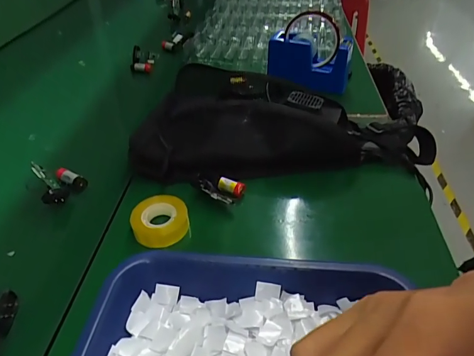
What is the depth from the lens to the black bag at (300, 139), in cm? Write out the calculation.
Opposite edges: (129, 141), (436, 142)
True size across the line of sight ≈ 37.8 cm
Size in the image = √((436 - 129)² + (142 - 141)²) = 307 px
Focal length ≈ 370 px
Distance = focal length · true size / size in the image = 370 · 37.8 / 307 = 45.6 cm
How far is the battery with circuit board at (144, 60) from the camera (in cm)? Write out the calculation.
Opposite edges: (133, 47), (157, 58)
True size across the line of sight ≈ 4.8 cm
Size in the image = √((157 - 133)² + (58 - 47)²) = 26 px
Distance = focal length · true size / size in the image = 370 · 4.8 / 26 = 68.3 cm
